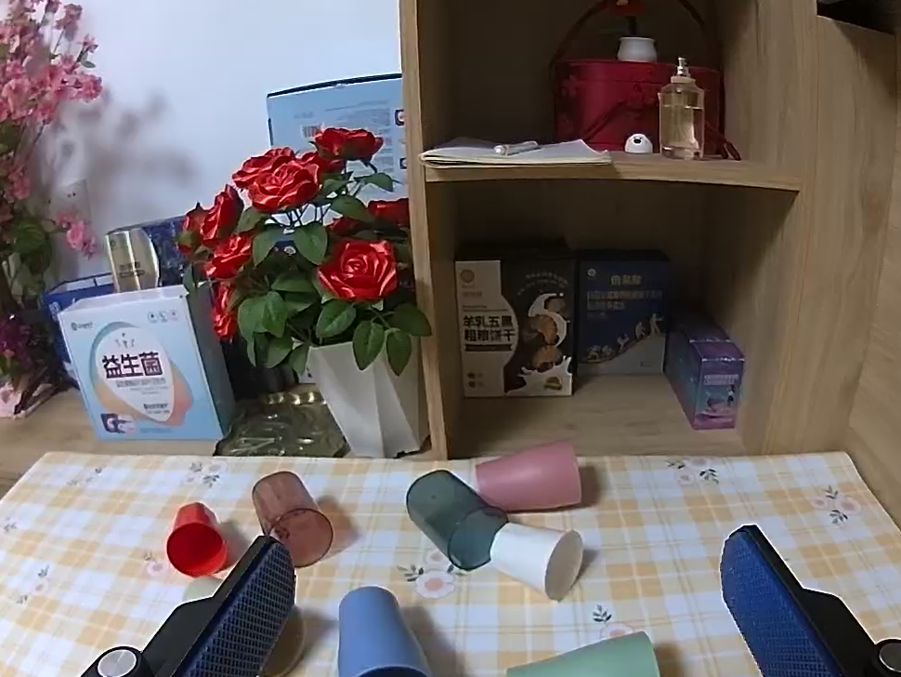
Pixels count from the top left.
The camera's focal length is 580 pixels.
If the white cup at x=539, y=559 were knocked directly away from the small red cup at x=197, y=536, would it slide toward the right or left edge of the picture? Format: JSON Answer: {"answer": "right"}
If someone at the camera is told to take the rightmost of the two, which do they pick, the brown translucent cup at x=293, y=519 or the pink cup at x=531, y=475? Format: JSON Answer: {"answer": "the pink cup"}
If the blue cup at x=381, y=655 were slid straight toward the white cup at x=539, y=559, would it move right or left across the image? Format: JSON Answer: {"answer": "right"}
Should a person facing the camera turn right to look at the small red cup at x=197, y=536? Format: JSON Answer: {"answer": "yes"}
